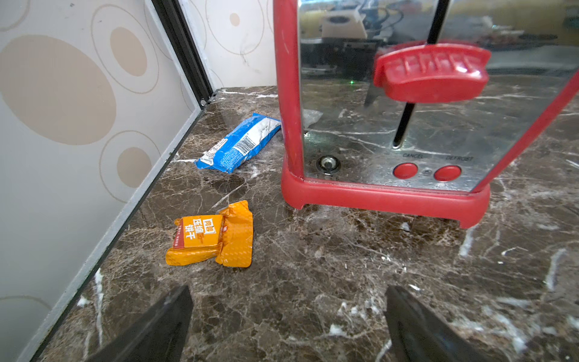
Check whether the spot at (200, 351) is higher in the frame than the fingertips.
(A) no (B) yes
(A) no
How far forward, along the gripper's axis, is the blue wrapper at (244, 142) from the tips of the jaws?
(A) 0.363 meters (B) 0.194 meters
(B) 0.194 meters
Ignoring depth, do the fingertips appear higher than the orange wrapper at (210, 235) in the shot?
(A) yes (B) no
(B) no
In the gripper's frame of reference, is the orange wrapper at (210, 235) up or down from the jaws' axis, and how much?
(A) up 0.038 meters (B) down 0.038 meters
(B) down 0.038 meters
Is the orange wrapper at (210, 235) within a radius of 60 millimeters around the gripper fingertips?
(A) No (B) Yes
(A) No
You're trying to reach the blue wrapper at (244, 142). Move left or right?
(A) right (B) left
(B) left
